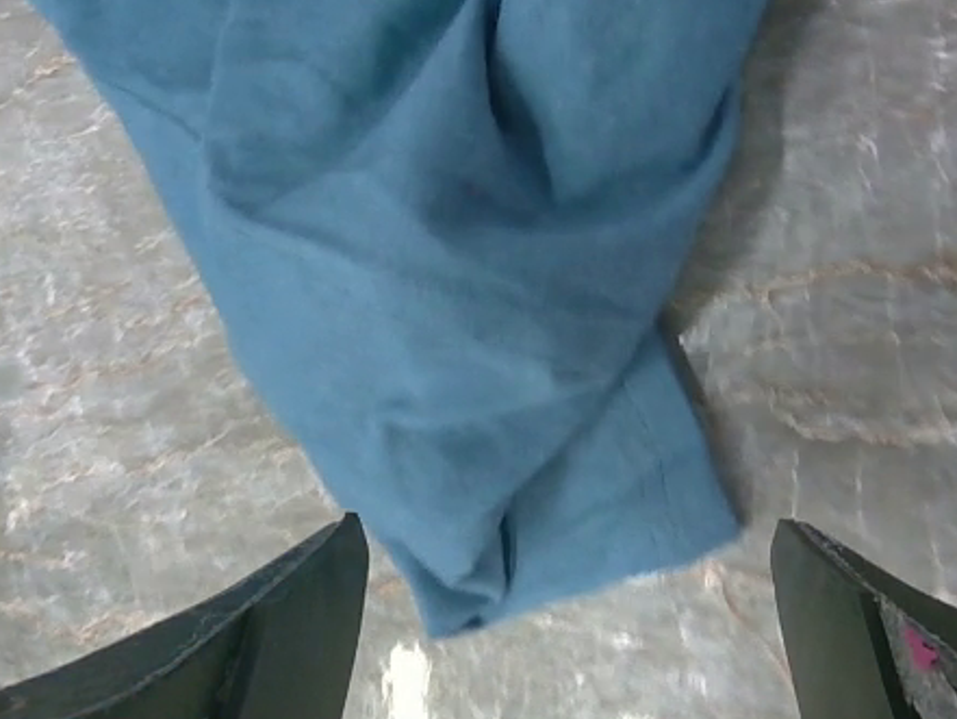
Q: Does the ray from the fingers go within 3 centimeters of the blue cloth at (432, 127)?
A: No.
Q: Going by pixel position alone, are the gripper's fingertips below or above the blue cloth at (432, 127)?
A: Below.
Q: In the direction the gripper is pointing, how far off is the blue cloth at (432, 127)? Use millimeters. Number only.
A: 60
